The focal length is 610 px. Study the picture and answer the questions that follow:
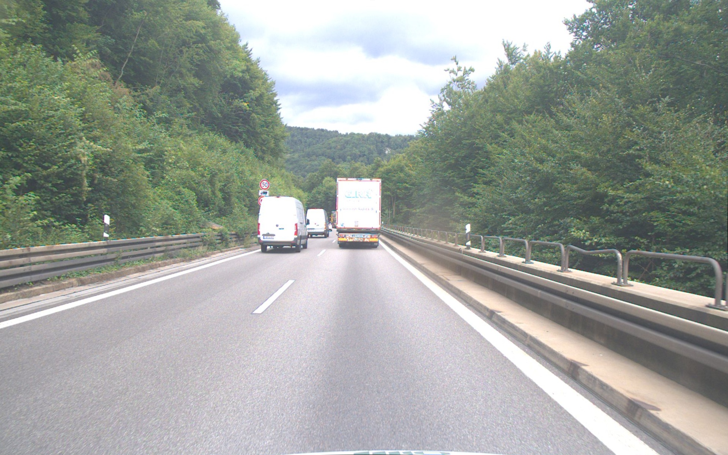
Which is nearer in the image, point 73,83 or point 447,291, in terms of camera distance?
point 447,291

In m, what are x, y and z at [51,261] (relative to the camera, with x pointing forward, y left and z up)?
(12.88, 6.70, -0.74)

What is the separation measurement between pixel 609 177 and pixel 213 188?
20.1 m

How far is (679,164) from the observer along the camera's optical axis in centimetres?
1481

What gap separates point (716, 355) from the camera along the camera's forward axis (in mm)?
4865

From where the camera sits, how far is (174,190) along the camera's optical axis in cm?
2725

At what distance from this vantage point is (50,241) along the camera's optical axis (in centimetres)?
1406

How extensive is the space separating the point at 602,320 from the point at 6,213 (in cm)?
1243

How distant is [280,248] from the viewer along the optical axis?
29.9 metres

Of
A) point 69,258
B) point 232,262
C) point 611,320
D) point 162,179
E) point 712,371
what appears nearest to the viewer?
point 712,371

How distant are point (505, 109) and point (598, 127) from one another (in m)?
33.0

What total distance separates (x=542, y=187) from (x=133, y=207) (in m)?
16.2

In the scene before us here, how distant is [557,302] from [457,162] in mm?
54681

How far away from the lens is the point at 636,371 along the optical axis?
596cm

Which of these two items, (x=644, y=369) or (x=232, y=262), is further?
(x=232, y=262)

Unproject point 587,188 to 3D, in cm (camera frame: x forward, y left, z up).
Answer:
(2177, -775, 120)

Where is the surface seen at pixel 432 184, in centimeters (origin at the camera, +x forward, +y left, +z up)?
(6843, -697, 414)

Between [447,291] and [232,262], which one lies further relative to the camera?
[232,262]

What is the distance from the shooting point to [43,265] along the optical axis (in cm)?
1345

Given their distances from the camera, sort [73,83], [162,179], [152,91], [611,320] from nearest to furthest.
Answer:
[611,320]
[73,83]
[162,179]
[152,91]

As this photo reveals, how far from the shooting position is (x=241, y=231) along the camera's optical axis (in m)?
34.5

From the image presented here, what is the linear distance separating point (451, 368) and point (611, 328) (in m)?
2.03

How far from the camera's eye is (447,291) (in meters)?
14.1
